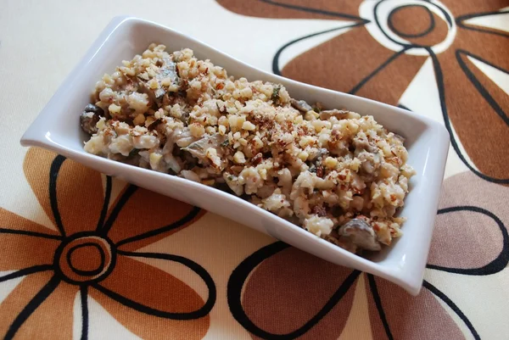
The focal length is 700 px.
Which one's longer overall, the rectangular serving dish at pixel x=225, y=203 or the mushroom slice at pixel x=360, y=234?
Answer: rectangular serving dish
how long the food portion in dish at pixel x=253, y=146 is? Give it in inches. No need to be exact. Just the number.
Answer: 6
